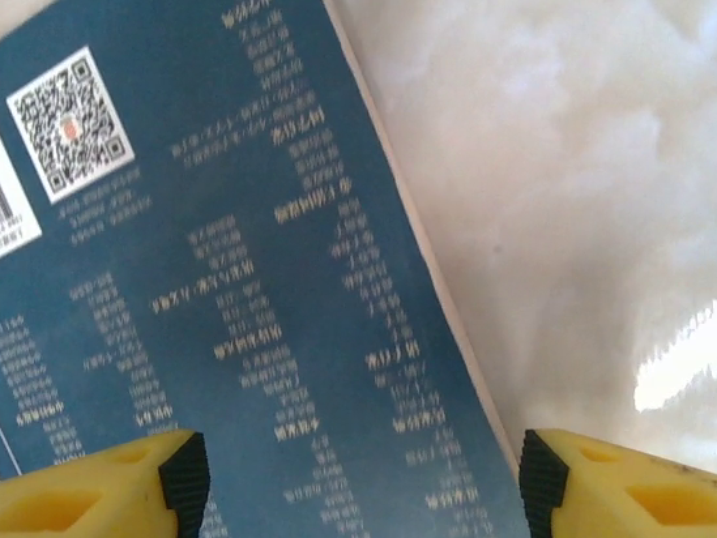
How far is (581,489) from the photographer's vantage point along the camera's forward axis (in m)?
0.07

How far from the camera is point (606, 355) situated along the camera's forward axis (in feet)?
0.32

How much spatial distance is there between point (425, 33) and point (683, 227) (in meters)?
0.06

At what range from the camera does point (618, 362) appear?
9.8cm

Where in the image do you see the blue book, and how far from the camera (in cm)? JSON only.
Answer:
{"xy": [205, 269], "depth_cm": 10.8}

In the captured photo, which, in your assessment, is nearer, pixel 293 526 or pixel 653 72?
pixel 653 72

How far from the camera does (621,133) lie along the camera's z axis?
0.09 m

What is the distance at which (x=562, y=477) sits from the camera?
77 millimetres

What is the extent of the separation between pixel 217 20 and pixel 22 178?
0.06 m

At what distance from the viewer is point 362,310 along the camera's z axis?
104mm

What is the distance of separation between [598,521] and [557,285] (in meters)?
0.04

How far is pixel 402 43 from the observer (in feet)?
0.32

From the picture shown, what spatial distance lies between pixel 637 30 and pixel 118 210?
0.11 metres

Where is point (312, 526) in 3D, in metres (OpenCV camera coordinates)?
(-0.010, 0.056, 0.112)

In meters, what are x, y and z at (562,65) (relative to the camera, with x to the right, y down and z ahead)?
(0.037, -0.037, 0.091)

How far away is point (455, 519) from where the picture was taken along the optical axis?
104mm
